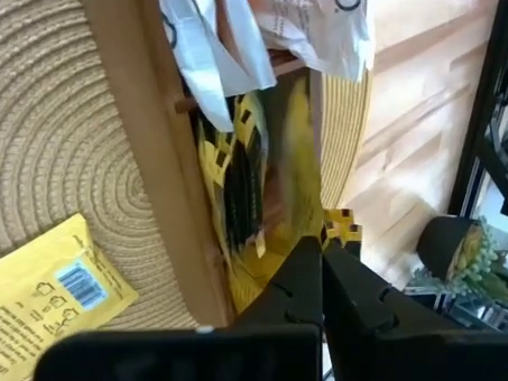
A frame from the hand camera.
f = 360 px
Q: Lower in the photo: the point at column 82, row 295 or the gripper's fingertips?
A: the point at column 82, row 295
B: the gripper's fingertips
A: A: the point at column 82, row 295
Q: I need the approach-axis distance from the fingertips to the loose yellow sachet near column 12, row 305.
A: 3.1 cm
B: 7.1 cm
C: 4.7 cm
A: A: 3.1 cm
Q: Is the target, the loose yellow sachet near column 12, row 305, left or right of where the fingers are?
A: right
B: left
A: B: left
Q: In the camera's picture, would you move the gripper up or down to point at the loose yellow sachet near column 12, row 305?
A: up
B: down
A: B: down
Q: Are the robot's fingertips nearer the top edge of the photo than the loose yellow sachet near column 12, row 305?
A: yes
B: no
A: A: yes
